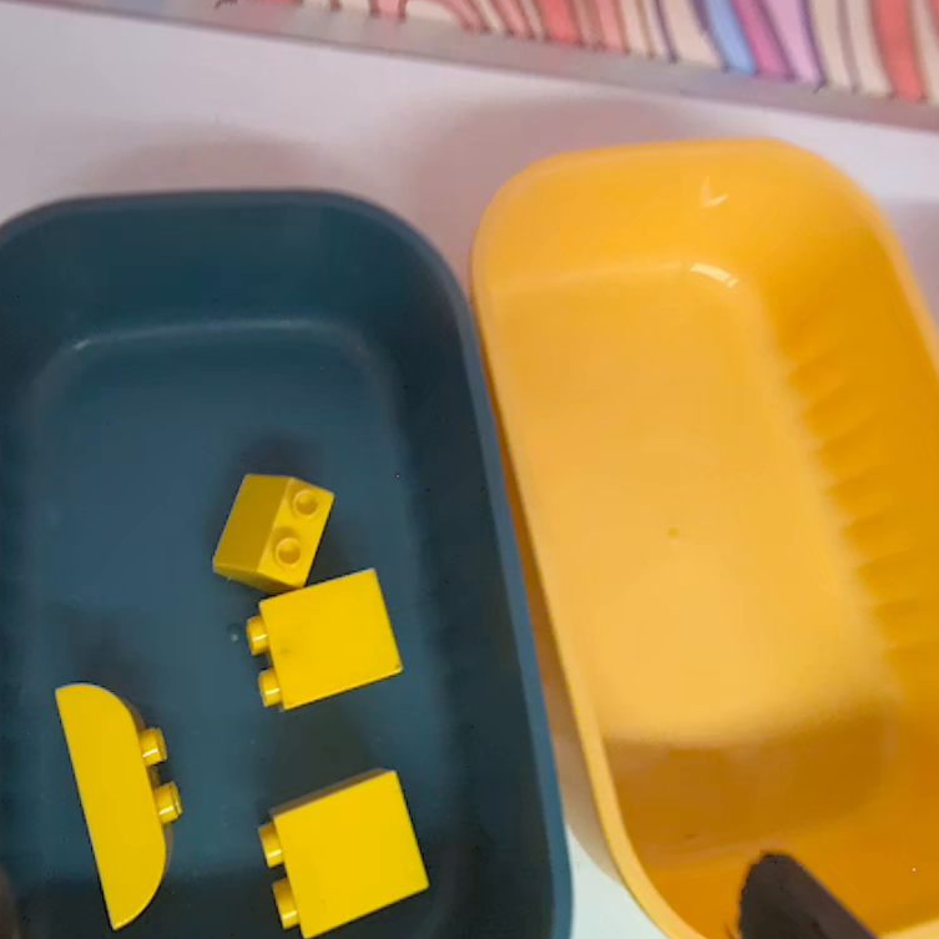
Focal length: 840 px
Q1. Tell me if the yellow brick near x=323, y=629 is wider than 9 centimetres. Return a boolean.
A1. false

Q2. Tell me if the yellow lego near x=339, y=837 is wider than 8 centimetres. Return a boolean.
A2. false

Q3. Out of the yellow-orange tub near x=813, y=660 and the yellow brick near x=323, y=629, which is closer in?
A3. the yellow brick

